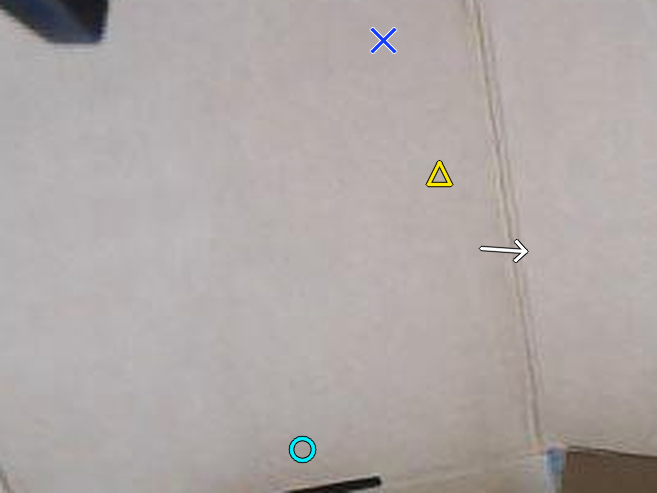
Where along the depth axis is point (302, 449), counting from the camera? 41.7 cm
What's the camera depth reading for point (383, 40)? 33.0 cm
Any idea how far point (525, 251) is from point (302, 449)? 10.8 cm
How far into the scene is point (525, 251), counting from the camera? 37.3 cm
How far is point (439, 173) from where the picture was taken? 35.5 cm
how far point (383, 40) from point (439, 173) 4.6 cm
